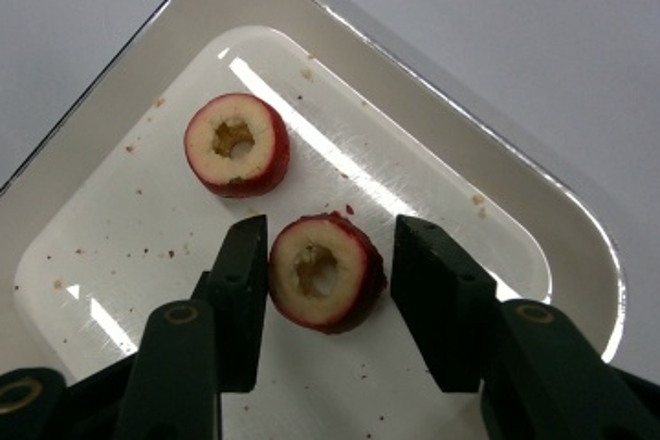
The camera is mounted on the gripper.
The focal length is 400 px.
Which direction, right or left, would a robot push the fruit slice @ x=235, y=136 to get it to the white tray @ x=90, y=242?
left
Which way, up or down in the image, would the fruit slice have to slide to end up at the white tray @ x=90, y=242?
down
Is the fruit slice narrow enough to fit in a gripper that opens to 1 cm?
no
